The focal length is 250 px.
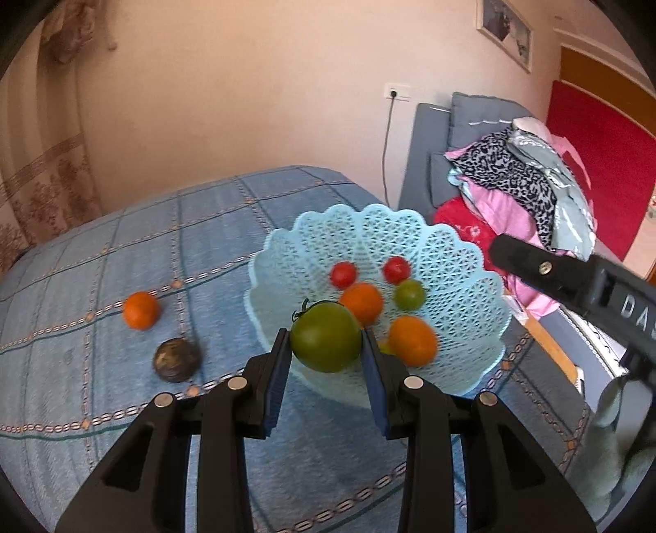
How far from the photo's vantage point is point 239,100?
83.0cm

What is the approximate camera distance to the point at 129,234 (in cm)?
30.9

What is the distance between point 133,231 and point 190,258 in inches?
6.28

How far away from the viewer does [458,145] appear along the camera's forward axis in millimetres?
1211

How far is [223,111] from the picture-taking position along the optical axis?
0.83 metres

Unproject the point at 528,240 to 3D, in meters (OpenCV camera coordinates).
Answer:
(0.917, -0.139, 0.858)

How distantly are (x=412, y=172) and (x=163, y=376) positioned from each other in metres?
1.60

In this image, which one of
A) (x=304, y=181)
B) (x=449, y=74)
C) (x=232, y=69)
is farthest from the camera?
(x=449, y=74)

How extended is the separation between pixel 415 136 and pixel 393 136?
153mm

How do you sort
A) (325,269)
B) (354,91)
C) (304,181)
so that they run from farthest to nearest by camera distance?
(354,91), (304,181), (325,269)

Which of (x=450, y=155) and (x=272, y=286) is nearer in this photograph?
(x=272, y=286)

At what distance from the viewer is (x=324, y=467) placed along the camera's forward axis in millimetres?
134

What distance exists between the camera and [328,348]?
10.7cm

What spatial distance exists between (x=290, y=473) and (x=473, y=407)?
136 mm

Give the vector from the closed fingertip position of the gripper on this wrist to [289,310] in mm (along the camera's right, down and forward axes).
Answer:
(-29, -2, 74)

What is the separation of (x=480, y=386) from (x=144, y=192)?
1248mm

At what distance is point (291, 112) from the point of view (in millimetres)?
967

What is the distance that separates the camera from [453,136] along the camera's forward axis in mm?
1201

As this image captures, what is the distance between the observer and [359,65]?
0.92 m

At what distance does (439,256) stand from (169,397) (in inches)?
10.22

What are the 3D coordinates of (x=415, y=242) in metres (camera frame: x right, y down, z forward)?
(0.100, -0.031, 0.264)

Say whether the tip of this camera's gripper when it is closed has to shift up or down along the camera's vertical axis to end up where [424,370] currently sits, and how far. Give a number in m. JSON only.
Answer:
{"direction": "down", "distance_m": 0.041}

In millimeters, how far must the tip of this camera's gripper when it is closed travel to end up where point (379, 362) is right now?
45

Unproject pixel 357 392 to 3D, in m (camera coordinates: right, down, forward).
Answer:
(0.018, 0.070, 0.133)

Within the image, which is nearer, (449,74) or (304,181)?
(304,181)

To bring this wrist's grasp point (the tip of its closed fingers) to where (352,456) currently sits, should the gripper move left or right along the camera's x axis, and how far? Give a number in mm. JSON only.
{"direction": "right", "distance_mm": 19}

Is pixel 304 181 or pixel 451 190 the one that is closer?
pixel 304 181
